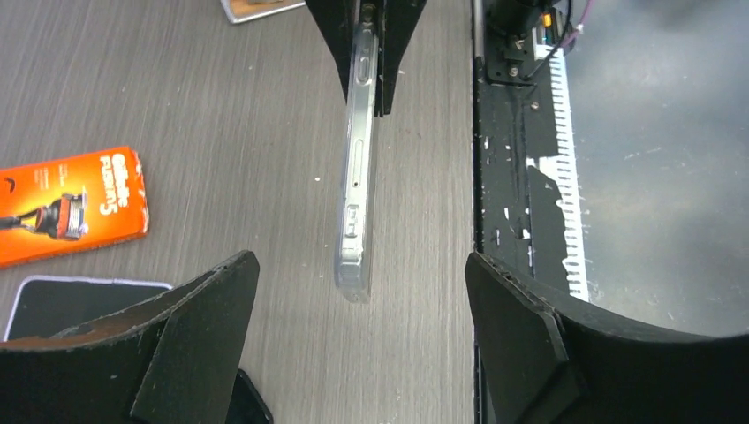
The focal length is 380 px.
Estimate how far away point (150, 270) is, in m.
0.41
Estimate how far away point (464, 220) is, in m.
0.46
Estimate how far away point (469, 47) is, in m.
0.53
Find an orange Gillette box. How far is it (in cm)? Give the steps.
Position in the image: (73, 209)
Edges: (60, 160), (77, 251)
Span in pixels = sqrt((77 - 60)^2 + (251 - 160)^2) = 93 px
Actual span ≈ 10.1 cm
Depth = focal length * actual span / span in pixels = 380 * 10.1 / 93 = 41.3 cm
